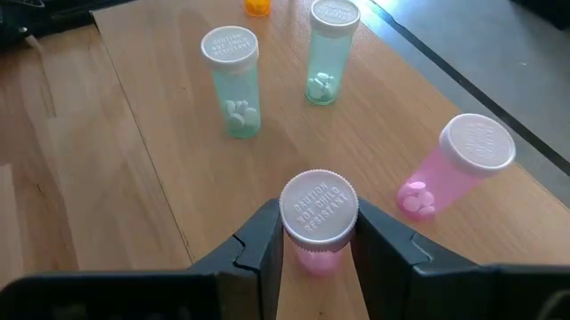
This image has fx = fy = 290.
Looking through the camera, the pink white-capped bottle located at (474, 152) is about 4.2 in away.
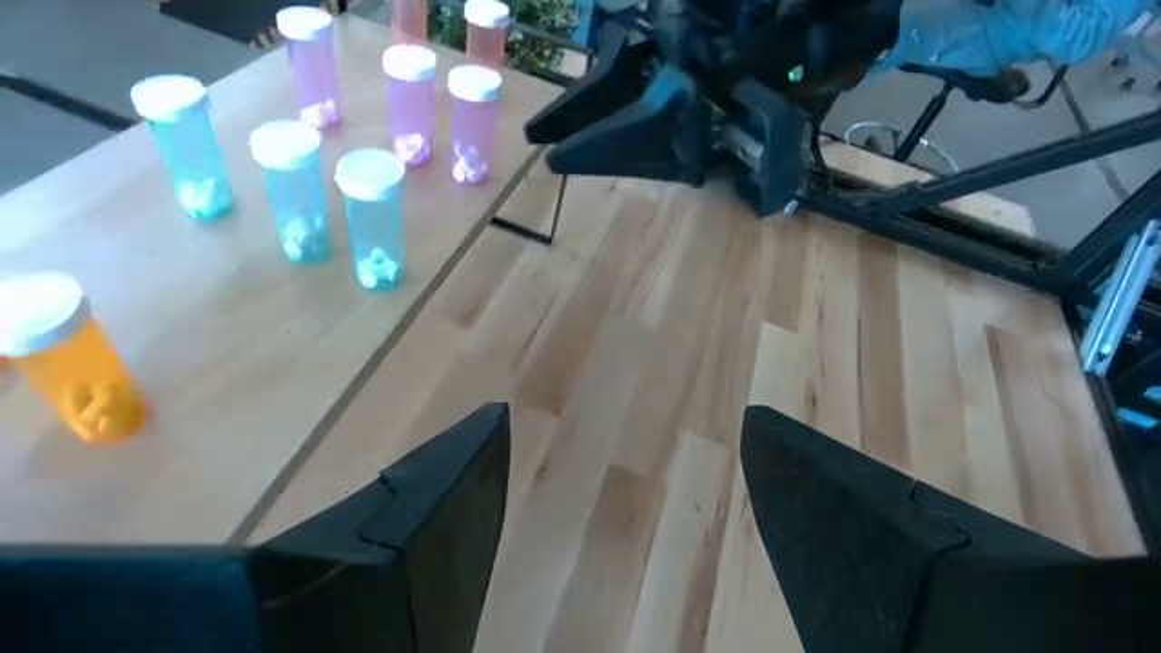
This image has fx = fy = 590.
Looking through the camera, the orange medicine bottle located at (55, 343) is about 6.7 in away.
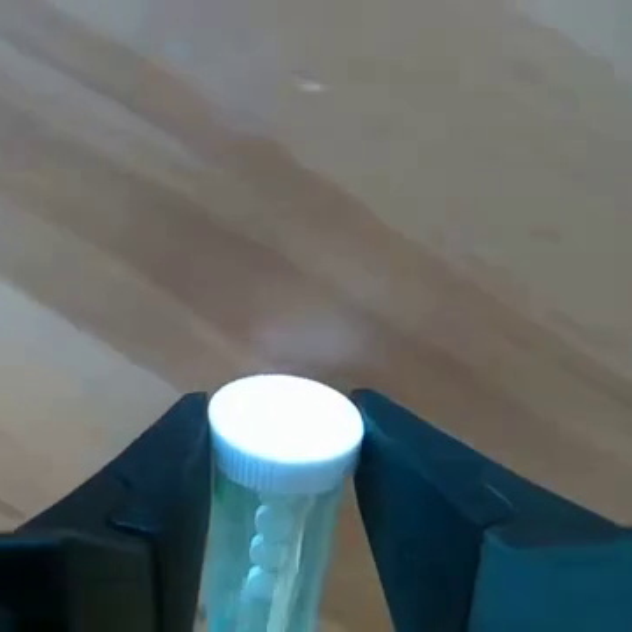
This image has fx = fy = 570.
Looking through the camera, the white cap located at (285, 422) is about 3.7 in away.
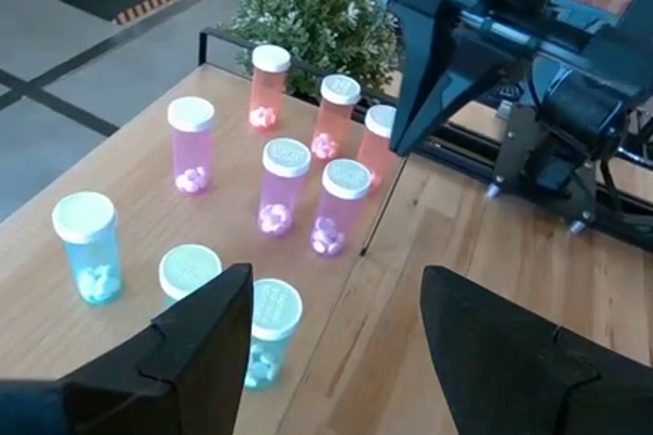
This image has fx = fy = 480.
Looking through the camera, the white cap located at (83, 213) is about 8.7 in away.
